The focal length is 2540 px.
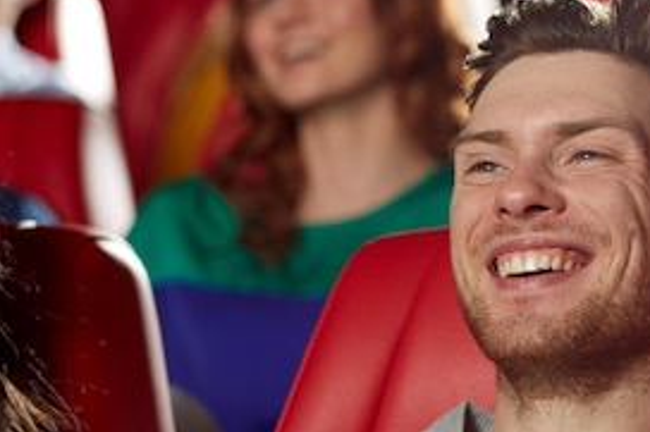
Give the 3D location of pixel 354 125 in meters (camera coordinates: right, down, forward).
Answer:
(0.03, -0.10, 2.73)

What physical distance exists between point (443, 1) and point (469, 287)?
1.20m

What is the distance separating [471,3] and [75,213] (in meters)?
1.16

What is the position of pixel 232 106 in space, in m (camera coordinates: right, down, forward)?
(-0.12, -0.14, 3.22)

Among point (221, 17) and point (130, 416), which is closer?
point (130, 416)

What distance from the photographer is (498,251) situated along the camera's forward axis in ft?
5.31

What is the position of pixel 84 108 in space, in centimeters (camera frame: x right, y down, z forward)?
(-25, -11, 269)

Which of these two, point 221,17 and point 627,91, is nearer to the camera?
point 627,91

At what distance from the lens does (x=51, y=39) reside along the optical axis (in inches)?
161

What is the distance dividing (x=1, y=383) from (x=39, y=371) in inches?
2.2

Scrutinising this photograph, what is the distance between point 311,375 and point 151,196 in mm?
976

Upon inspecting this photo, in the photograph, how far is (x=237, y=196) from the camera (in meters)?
2.68

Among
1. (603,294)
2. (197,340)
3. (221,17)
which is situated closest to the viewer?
(603,294)

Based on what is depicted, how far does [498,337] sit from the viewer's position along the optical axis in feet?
5.28

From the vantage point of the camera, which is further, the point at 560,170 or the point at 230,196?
the point at 230,196

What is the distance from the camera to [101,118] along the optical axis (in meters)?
2.73

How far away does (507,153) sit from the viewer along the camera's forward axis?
1672 millimetres

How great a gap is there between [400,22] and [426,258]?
102 centimetres

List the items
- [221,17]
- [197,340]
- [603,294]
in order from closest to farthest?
[603,294] → [197,340] → [221,17]

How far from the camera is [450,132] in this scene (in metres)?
2.74

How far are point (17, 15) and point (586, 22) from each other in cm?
264

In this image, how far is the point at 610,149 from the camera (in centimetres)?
164

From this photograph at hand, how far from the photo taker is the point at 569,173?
1642 millimetres
